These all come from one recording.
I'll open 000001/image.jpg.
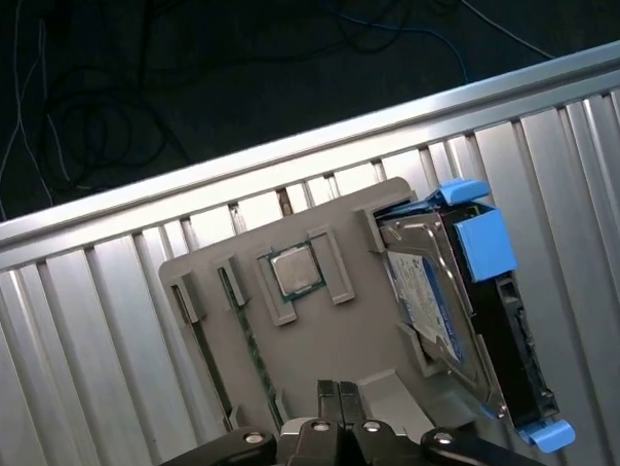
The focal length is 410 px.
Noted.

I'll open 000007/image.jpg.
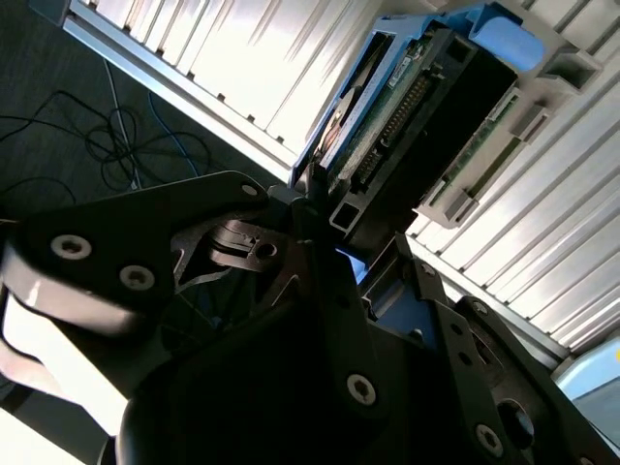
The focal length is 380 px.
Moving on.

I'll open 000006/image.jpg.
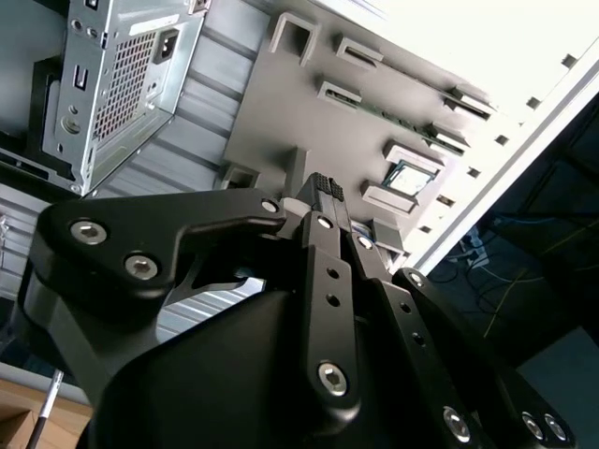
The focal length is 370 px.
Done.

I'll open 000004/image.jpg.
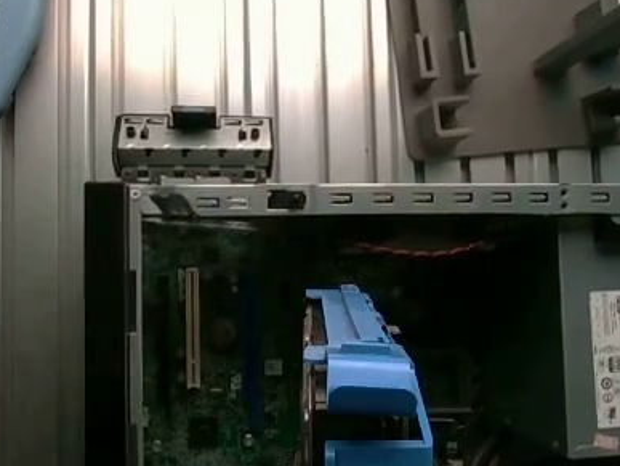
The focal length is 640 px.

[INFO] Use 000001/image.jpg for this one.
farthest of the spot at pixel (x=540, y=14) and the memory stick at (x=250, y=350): the spot at pixel (x=540, y=14)
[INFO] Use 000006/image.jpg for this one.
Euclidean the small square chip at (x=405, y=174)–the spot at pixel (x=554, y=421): 294 millimeters
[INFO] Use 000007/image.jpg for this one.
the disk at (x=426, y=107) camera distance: 120 millimeters
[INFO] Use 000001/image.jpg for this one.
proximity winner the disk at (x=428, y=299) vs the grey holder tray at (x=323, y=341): the disk
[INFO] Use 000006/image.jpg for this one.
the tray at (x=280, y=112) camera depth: 343 millimeters
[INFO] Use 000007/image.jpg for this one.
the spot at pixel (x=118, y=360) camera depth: 66 millimeters
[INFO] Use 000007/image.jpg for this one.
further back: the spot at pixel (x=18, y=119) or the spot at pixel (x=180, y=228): the spot at pixel (x=18, y=119)
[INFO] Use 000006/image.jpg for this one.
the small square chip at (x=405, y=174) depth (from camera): 358 millimeters
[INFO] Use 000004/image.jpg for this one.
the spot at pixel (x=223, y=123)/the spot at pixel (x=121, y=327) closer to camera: the spot at pixel (x=121, y=327)
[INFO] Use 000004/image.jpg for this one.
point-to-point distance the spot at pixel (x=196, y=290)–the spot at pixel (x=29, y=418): 154 millimeters
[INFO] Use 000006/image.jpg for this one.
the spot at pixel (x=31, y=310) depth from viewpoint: 77 millimeters
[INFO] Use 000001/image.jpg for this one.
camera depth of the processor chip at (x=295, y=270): 306 millimeters
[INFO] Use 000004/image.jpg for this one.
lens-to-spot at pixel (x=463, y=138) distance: 488 millimeters
